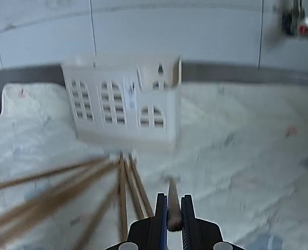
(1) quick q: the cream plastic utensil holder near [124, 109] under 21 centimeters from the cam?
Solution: no
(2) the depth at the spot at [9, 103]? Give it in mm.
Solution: ~583 millimeters
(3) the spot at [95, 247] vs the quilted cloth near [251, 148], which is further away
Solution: the quilted cloth near [251, 148]
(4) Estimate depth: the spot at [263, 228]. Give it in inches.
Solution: ~9.5 inches
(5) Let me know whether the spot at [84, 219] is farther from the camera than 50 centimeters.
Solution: no
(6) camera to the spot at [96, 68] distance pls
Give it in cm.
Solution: ~35.1 centimeters
